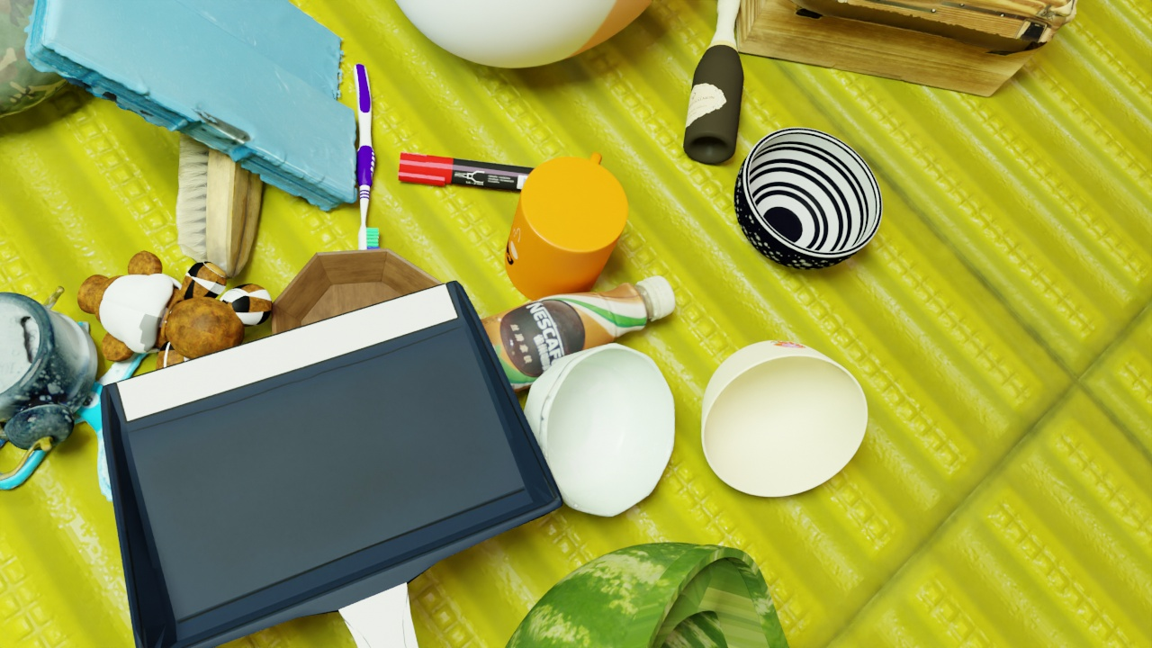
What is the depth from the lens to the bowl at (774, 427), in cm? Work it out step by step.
Opposite edges: (701, 418), (868, 418)
Real size across the view: about 12.4 cm
Size in the image = 868 - 701 = 167 px
Focal length: about 830 px
Depth = focal length * real size / size in the image = 830 * 12.4 / 167 = 61.6 cm
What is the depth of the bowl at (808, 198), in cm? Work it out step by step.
Opposite edges: (734, 199), (882, 199)
Real size across the view: about 12.5 cm
Size in the image = 882 - 734 = 148 px
Depth = focal length * real size / size in the image = 830 * 12.5 / 148 = 70.1 cm
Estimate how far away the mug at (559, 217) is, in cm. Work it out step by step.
Opposite edges: (566, 156), (566, 292)
Real size across the view: about 10.4 cm
Size in the image = 292 - 156 = 136 px
Depth = focal length * real size / size in the image = 830 * 10.4 / 136 = 63.5 cm
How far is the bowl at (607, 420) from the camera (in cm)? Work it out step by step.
Opposite edges: (607, 343), (607, 517)
Real size across the view: about 12.2 cm
Size in the image = 517 - 343 = 174 px
Depth = focal length * real size / size in the image = 830 * 12.2 / 174 = 58.2 cm
